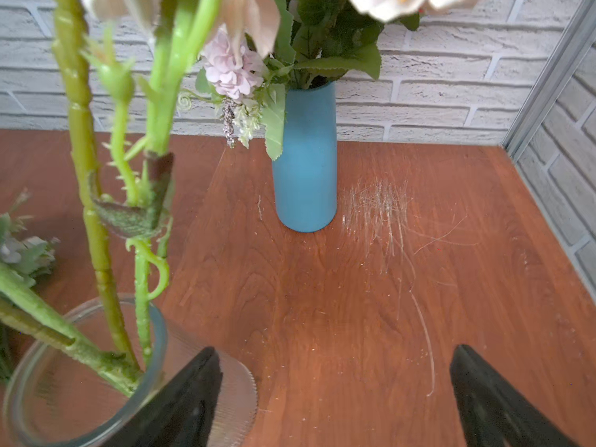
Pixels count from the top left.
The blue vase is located 25.9 centimeters from the end effector's fingertips.
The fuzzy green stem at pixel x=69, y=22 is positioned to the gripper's left.
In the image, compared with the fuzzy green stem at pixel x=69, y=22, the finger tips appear lower.
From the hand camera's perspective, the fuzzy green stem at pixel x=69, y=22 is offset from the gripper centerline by 9.7 centimeters up.
